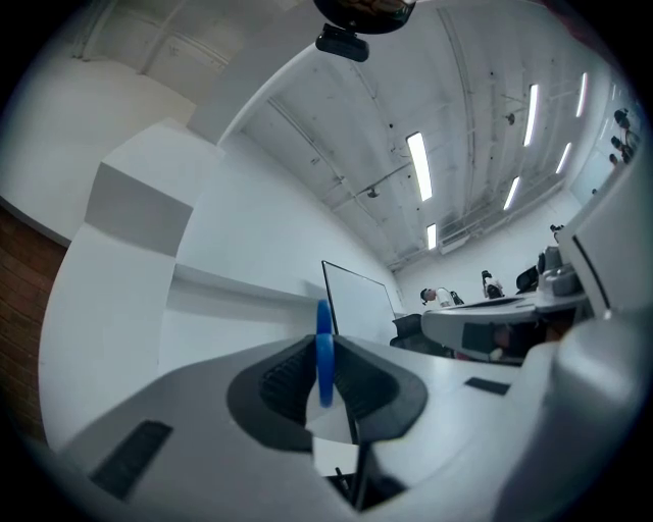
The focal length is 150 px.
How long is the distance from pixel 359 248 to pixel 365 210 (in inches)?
27.82

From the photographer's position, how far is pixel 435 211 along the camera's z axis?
129.22 inches

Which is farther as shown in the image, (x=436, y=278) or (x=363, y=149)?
(x=436, y=278)

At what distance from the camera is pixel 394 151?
185.9cm

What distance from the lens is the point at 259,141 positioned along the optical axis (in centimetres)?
136.2

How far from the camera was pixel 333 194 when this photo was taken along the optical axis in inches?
84.58

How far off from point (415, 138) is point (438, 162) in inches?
56.83

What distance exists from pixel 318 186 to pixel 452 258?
489.9 centimetres

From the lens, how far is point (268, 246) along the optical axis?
0.935 metres

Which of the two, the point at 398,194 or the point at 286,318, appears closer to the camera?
the point at 286,318

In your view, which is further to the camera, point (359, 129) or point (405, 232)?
point (405, 232)

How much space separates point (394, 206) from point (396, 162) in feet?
3.371

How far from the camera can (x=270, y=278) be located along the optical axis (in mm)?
829

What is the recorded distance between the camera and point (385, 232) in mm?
3534

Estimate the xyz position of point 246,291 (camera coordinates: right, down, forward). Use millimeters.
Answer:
(-433, 155, 770)

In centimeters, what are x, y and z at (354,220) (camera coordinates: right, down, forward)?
(51.1, -76.4, 271.8)

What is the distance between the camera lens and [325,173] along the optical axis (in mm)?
1859

